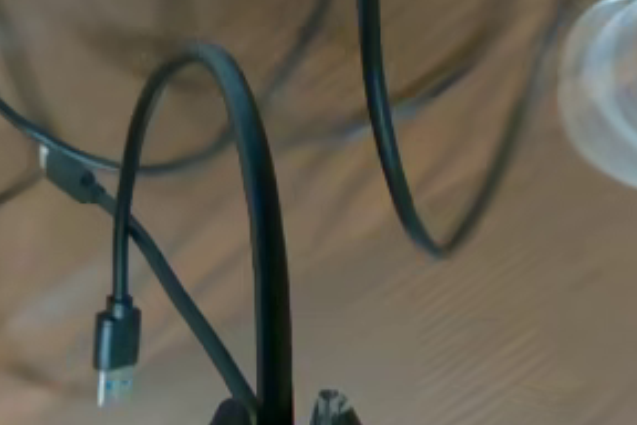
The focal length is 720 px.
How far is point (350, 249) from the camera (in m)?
0.34
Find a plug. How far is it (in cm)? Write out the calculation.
Position in the image: (120, 319)
Endpoints: (112, 404), (119, 300)
Size in pixels = sqrt((119 - 112)^2 + (404 - 300)^2) = 104 px
Actual size ≈ 4.9 cm
Depth = focal length * actual size / size in pixels = 720 * 4.9 / 104 = 33.9 cm
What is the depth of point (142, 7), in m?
0.37
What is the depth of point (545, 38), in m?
0.35
